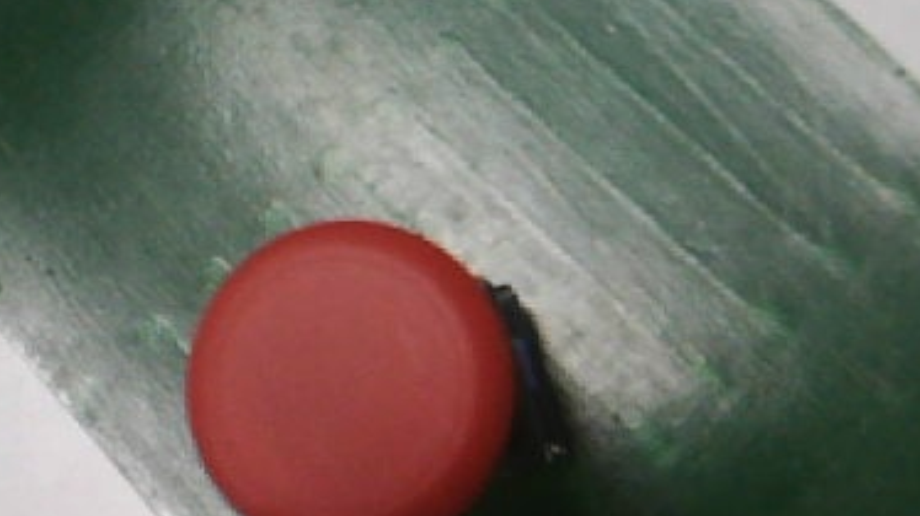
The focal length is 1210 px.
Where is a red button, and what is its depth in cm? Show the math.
Location: (350, 367)
Edges: (188, 388), (512, 388)
Size in pixels = 512 - 188 = 324 px
Actual size ≈ 3.6 cm
Depth = focal length × actual size / size in pixels = 1210 × 3.6 / 324 = 13.4 cm
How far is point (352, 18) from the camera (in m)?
0.22
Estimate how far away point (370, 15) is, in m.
0.22
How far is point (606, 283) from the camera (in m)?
0.21
